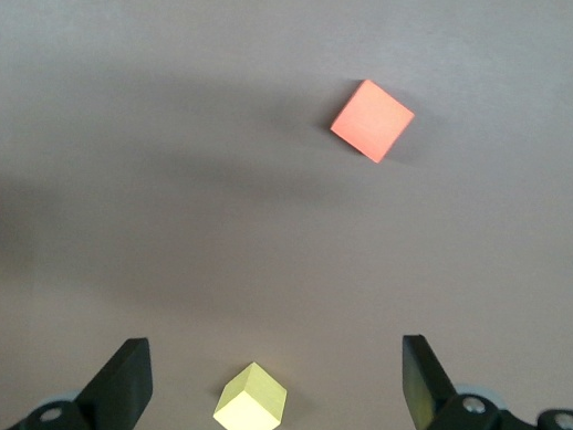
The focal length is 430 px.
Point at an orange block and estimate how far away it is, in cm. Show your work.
Pixel: (373, 118)
Edges: (353, 146), (390, 96)
Apparent size = sqrt((390 - 353)**2 + (146 - 96)**2) = 62 px
True size ~ 6.2 cm
Distance = focal length * true size / apparent size = 430 * 6.2 / 62 = 43.0 cm
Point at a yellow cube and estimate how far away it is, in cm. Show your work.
Pixel: (252, 400)
Edges: (228, 384), (275, 427)
Apparent size = sqrt((275 - 228)**2 + (427 - 384)**2) = 64 px
True size ~ 8.5 cm
Distance = focal length * true size / apparent size = 430 * 8.5 / 64 = 57.1 cm
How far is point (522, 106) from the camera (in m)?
0.470
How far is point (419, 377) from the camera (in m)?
0.125
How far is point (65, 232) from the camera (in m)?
0.556
